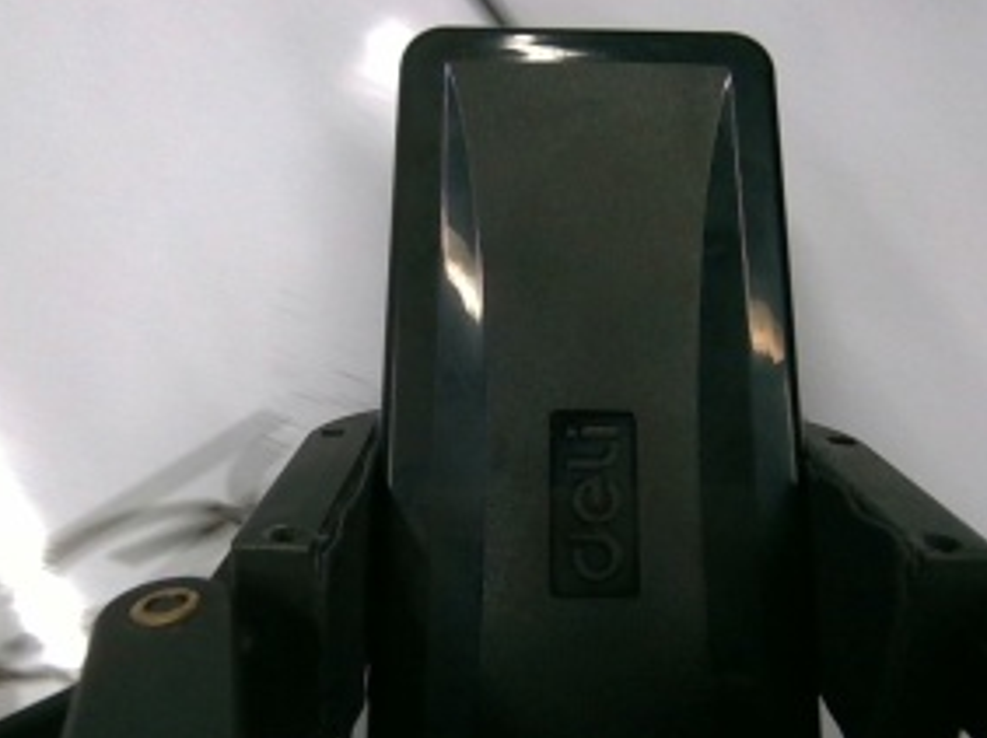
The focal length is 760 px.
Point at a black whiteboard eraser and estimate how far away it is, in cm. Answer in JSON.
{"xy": [582, 452], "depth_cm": 7.8}
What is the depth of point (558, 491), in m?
0.077
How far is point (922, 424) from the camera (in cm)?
12.8
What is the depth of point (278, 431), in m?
0.114
